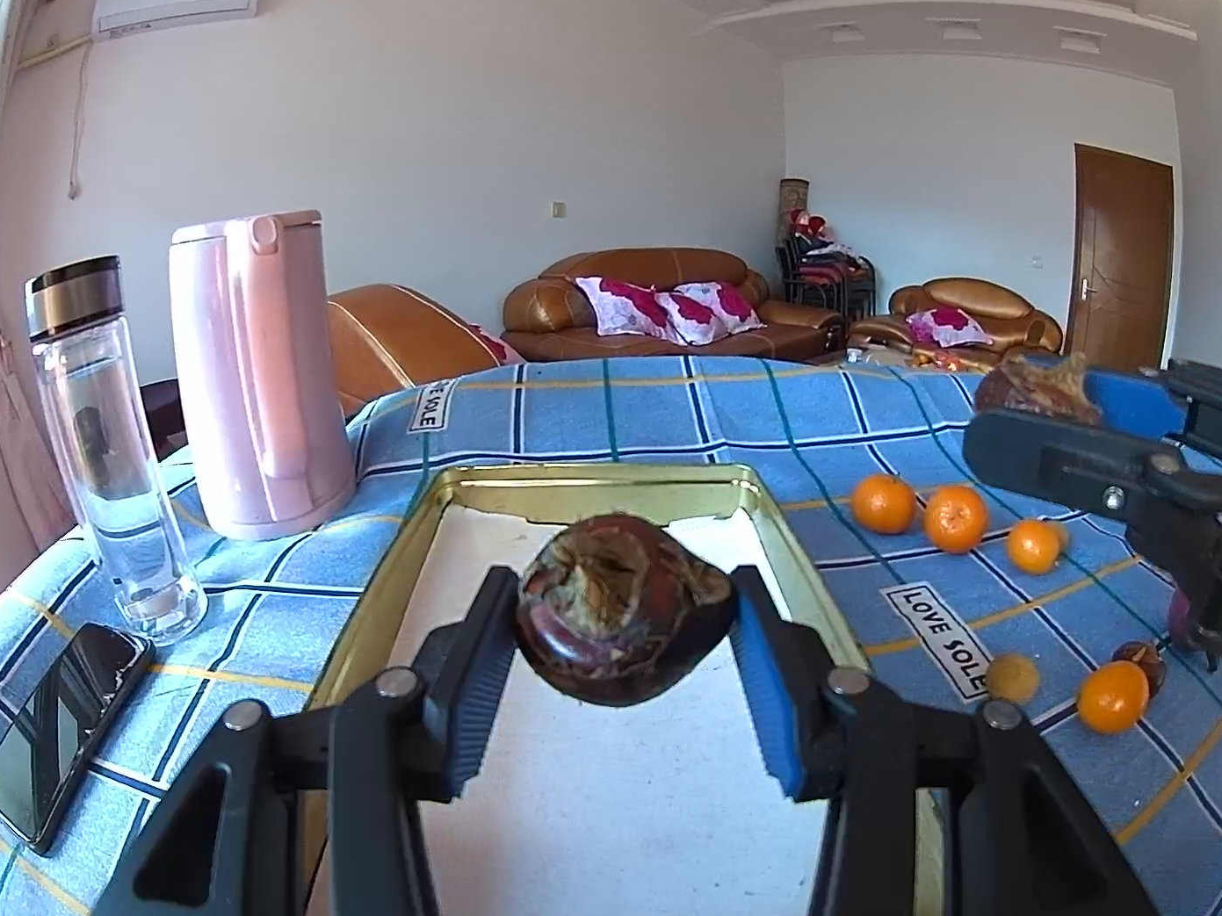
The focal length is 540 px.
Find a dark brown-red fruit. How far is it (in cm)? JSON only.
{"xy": [625, 608], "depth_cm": 9.6}
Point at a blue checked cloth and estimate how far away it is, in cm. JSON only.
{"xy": [639, 406], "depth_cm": 46.4}
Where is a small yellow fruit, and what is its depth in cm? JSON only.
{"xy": [1014, 678], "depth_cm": 18.0}
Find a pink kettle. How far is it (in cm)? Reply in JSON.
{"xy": [256, 379], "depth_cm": 25.4}
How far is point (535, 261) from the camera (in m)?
2.83
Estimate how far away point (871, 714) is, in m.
0.07
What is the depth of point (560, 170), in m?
2.75
